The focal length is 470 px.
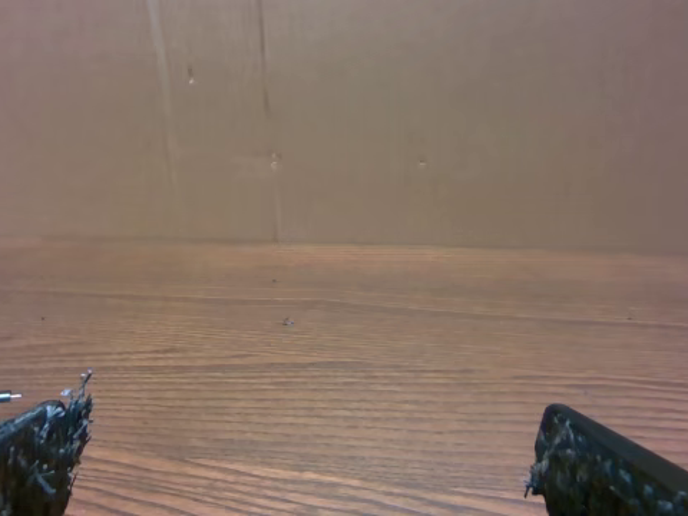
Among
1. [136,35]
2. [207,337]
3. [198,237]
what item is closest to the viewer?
[207,337]

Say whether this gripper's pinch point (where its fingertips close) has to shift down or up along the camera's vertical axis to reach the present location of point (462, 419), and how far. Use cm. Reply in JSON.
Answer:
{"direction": "down", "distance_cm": 8.3}

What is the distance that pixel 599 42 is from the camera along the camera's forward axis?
509 mm

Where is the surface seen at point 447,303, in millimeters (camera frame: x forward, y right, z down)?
(493, 107, 47)

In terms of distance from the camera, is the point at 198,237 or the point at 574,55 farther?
the point at 198,237

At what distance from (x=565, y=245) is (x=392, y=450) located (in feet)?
1.311

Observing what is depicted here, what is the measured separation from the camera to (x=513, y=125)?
55.2 centimetres

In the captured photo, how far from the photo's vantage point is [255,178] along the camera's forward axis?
2.014 ft

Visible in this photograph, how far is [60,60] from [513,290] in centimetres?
63.2

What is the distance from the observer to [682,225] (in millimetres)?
572

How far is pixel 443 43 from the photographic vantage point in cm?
52.7

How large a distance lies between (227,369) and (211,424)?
0.066m

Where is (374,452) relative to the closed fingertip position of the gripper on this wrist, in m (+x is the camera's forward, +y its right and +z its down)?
(0.224, 0.027, 0.098)

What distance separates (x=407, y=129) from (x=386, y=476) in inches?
15.78

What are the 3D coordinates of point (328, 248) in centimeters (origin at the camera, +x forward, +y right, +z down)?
(63.0, -2.1, -1.3)

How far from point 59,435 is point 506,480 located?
0.931ft

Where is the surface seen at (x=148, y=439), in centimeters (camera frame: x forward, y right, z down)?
(33.0, -14.3, 13.3)

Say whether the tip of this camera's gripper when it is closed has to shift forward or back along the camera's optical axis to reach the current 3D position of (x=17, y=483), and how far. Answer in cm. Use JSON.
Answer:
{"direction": "back", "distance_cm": 2.2}

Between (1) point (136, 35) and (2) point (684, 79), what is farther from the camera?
(1) point (136, 35)

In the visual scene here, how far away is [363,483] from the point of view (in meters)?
0.296

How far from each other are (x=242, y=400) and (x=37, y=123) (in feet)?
1.733

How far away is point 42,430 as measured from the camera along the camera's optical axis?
0.258 ft

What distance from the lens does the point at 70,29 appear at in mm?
565

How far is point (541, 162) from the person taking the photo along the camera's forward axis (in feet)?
1.851

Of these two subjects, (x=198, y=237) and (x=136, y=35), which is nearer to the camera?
(x=136, y=35)

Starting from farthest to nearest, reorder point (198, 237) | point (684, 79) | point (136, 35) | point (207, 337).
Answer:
point (198, 237), point (136, 35), point (684, 79), point (207, 337)

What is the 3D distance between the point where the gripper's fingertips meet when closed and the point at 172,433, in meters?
0.284
